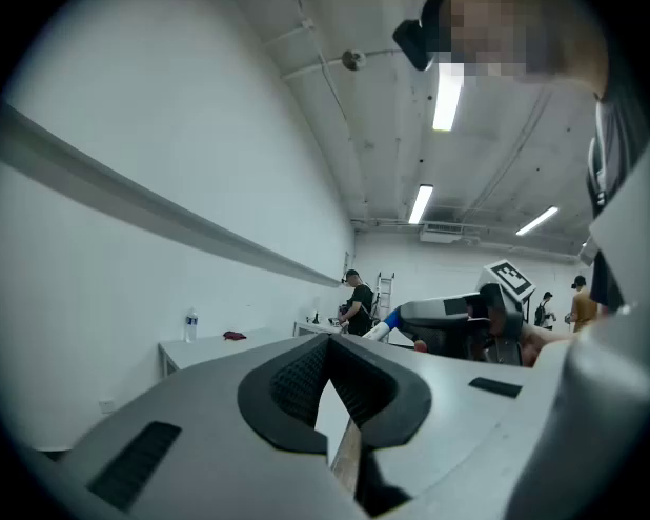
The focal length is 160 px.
> What's the z-distance of the spot at (320, 344) from the camera (metres)? Answer in JSON.
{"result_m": 0.09}
> What's the z-distance of the spot at (312, 314) from the camera (metres)? Answer in JSON.
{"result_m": 2.46}
> What's the z-distance of the spot at (388, 278) from the camera (metres)? Answer in JSON.
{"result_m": 3.99}
> What's the z-distance of the spot at (379, 372) from the camera (metres)? Answer in JSON.
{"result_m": 0.06}
